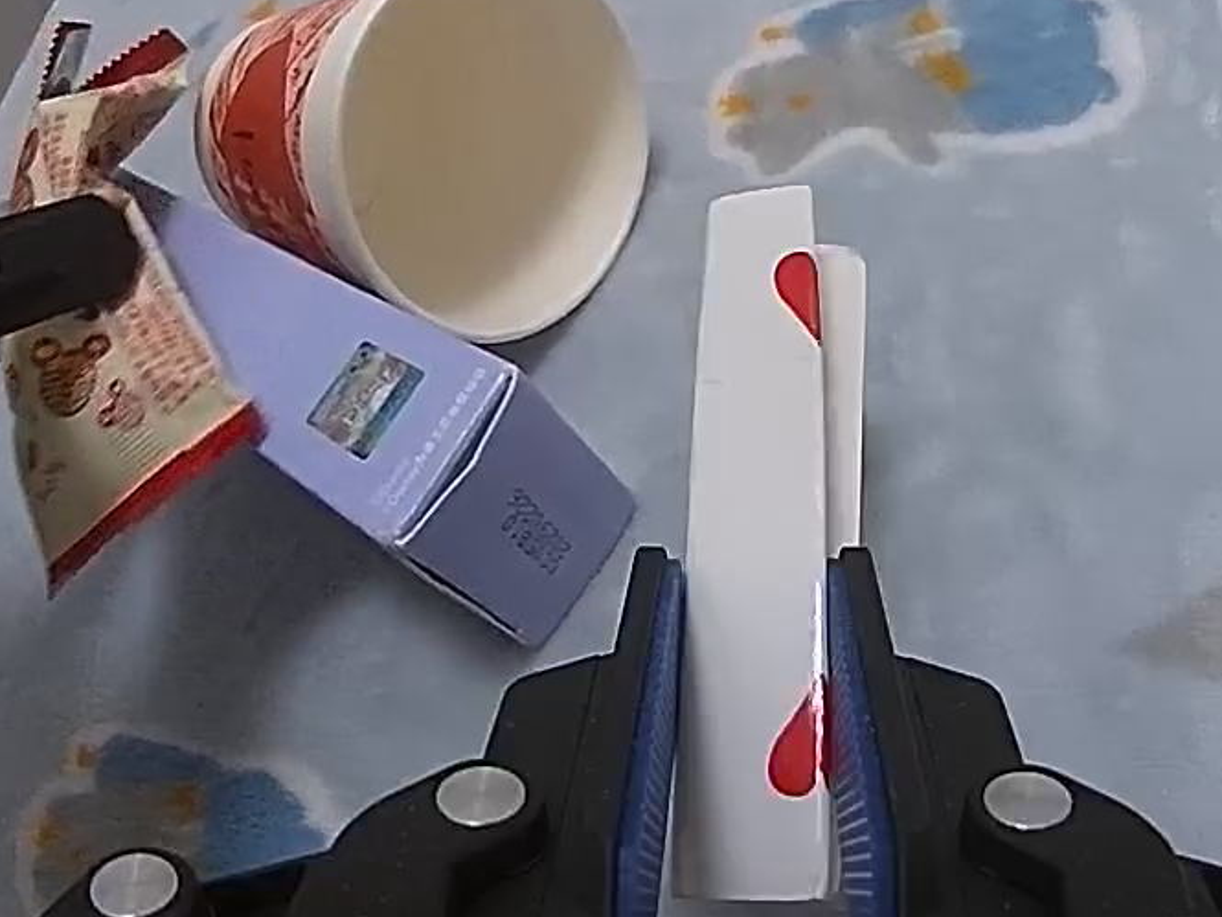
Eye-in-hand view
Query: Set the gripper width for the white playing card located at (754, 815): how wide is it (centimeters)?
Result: It measures about 1.5 centimeters.
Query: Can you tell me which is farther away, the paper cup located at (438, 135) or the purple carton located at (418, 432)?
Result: The paper cup is the farther one.
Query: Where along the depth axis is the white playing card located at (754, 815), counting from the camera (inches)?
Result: Somewhere near 4.3 inches.
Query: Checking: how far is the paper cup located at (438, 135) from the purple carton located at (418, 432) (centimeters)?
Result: Best guess: 5.9 centimeters.
